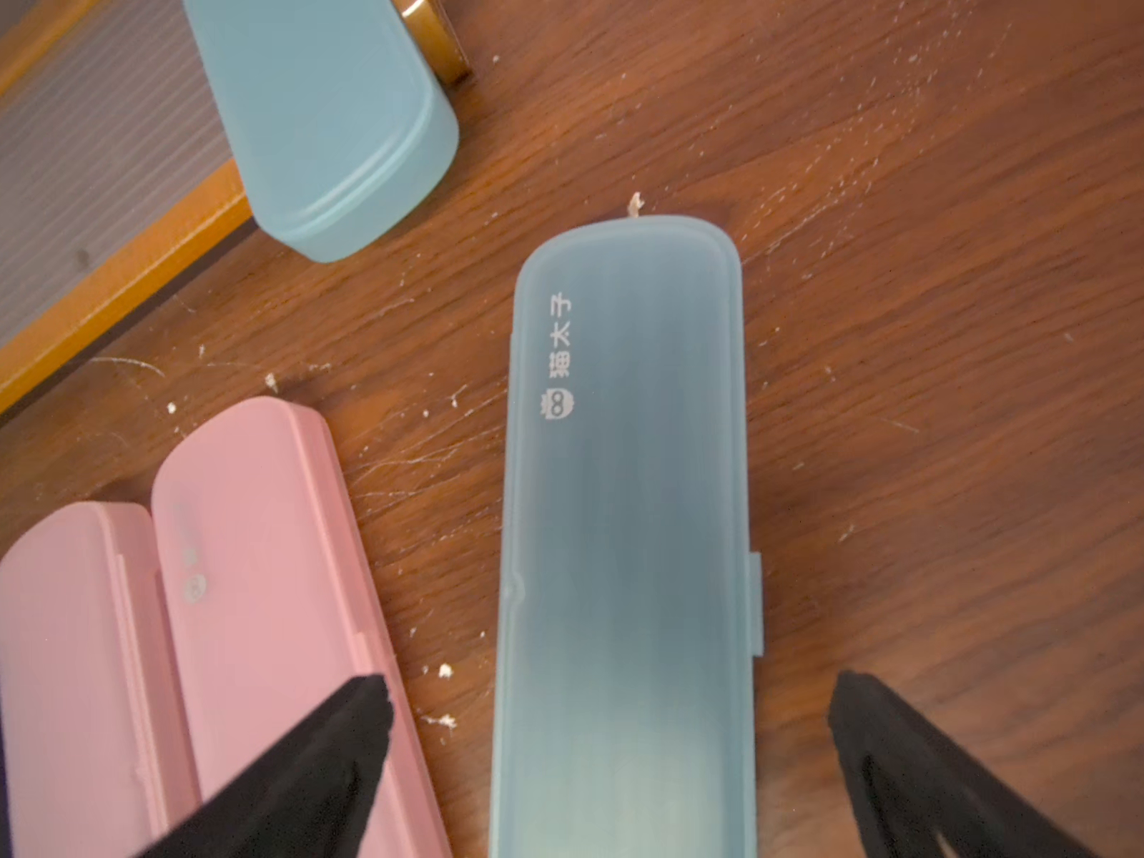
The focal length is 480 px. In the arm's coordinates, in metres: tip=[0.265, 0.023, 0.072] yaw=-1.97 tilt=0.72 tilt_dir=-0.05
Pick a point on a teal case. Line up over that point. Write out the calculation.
Teal case: at (628, 612)
Going straight down, the gripper lands at: (632, 659)
Error right in the image ~ -0.002 m
Error up in the image ~ 0.011 m
Image right, in the arm's axes = (cos(yaw), sin(yaw)) = (cos(-1.97), sin(-1.97)) = (-0.389, -0.921)
Image up, in the arm's axes = (-sin(yaw), cos(yaw)) = (0.921, -0.389)
Move = error right * image right + error up * image up = -0.002 * (-0.389, -0.921) + 0.011 * (0.921, -0.389) = (0.011, -0.002) m
Target = tip + move = (0.265, 0.023) + (0.011, -0.002) = (0.276, 0.021) m
Length of the move = sqrt(0.011**2 + (-0.002)**2) = 0.011 m
Already lined up (within 0.02 m)? 0.011 < 0.02, so yes
